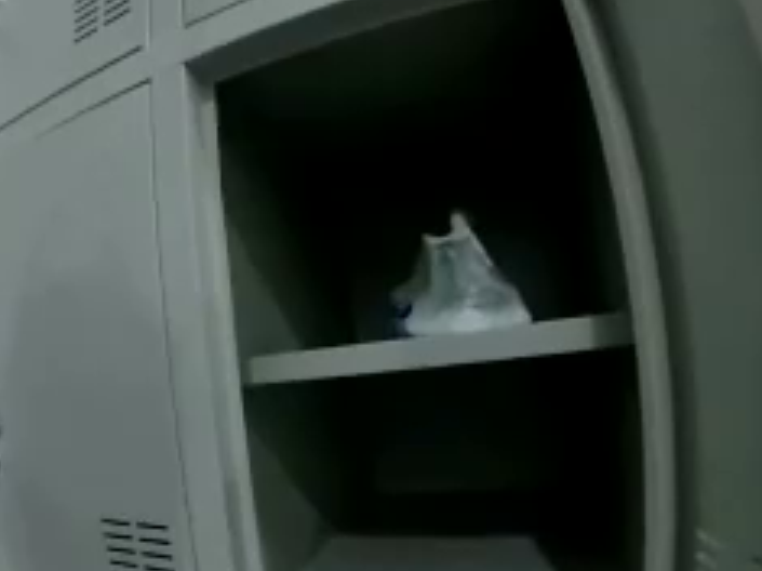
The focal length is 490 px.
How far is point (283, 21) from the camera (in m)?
0.278
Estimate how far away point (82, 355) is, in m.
0.347
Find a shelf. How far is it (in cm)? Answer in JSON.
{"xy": [429, 352], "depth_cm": 30.5}
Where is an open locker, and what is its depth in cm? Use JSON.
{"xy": [397, 111], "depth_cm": 43.0}
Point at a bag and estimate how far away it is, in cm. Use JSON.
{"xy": [458, 277], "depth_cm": 34.1}
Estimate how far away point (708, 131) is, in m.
0.161
